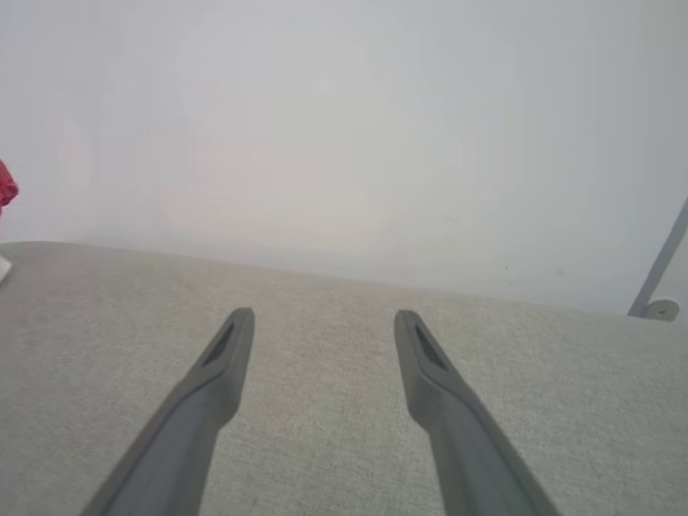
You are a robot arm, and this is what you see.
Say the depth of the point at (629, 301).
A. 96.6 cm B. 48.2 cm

B

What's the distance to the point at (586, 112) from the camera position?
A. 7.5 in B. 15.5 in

B

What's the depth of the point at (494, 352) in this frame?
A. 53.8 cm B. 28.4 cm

B

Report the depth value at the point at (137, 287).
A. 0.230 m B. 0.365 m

B

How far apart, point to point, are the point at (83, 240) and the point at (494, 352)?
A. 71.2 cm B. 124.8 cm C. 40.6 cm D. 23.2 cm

A

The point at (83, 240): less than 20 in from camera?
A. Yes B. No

B

